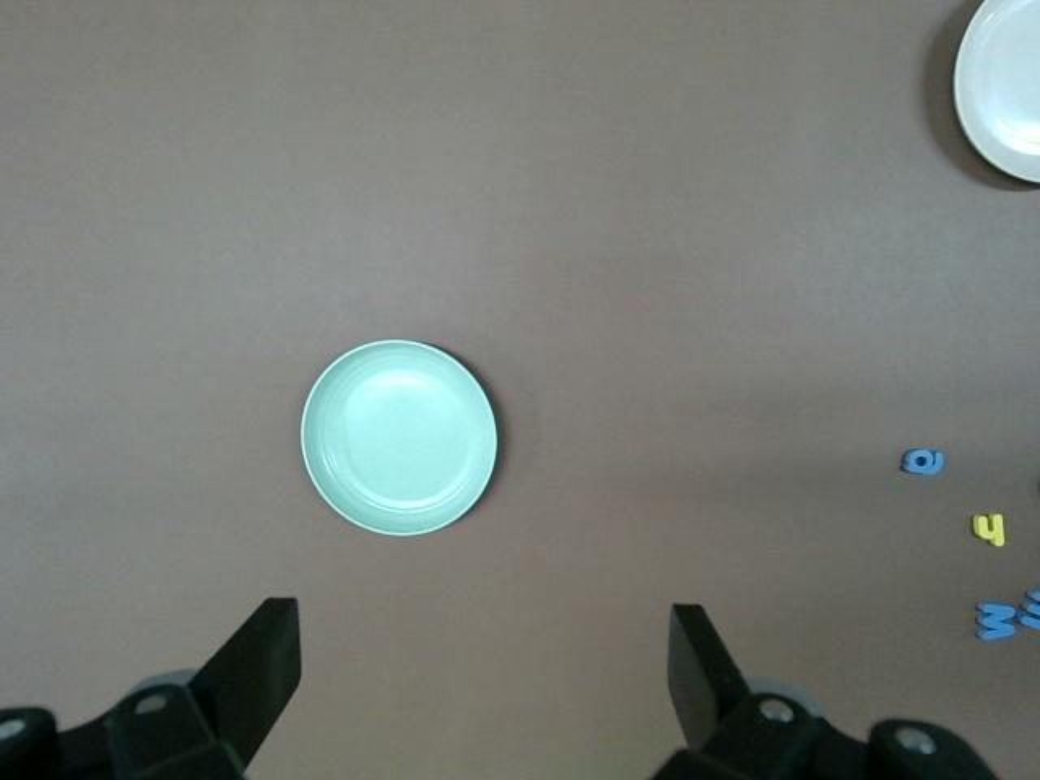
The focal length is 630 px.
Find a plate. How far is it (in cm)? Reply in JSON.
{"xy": [398, 437], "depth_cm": 65.3}
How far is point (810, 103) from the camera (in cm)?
59.7
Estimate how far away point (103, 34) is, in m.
0.628
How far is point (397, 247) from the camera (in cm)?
63.5
